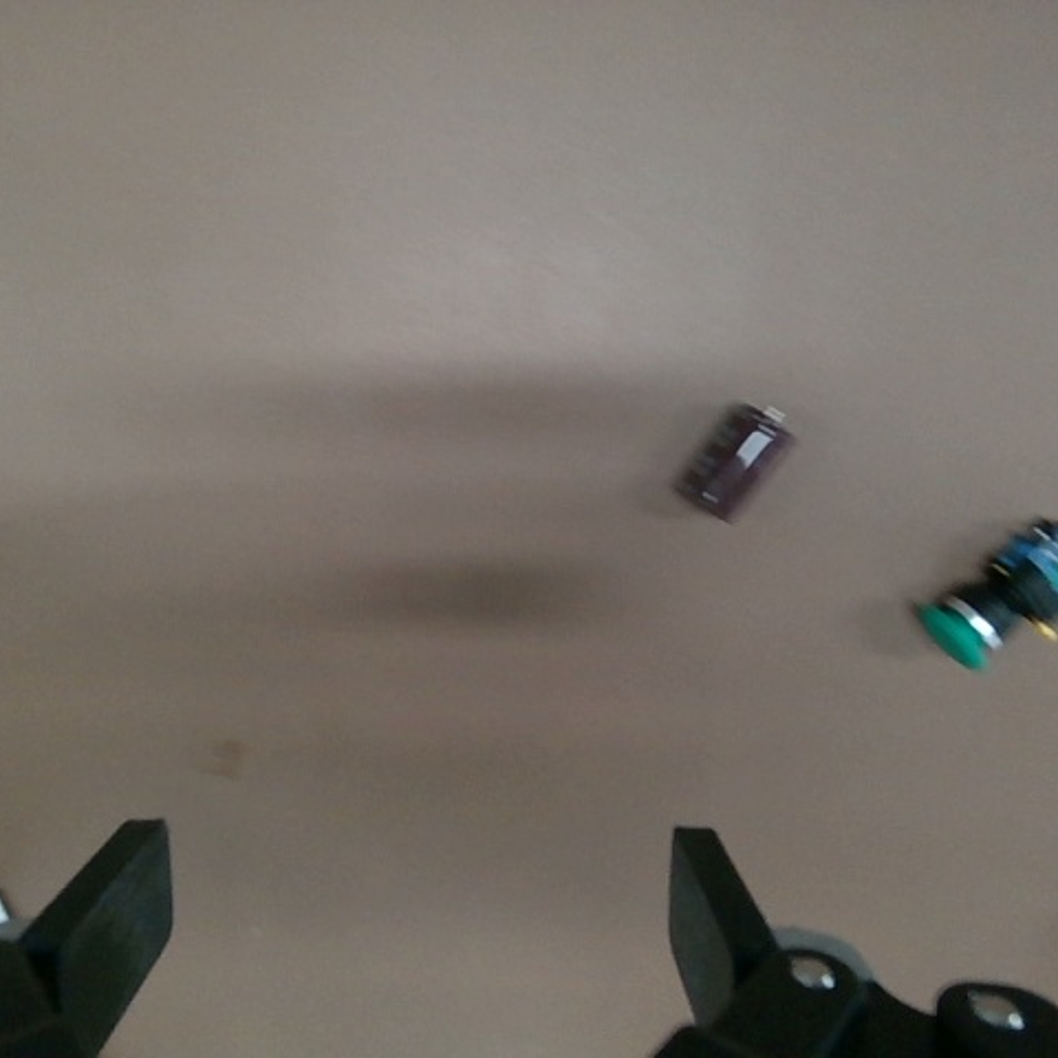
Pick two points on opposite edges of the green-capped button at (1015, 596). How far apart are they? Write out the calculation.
Actual span: about 4.4 cm
Opposite edges: (988, 560), (1045, 636)
Span in the image = sqrt((1045 - 988)^2 + (636 - 560)^2) = 95 px
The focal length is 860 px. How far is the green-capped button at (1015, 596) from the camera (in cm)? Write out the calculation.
Distance from the camera = focal length * actual span / span in the image = 860 * 4.4 / 95 = 39.8 cm
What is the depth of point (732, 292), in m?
0.401
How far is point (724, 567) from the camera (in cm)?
43.2
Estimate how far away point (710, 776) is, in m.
0.460
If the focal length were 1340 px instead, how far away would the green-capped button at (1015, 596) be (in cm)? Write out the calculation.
Distance from the camera = focal length * actual span / span in the image = 1340 * 4.4 / 95 = 62.1 cm
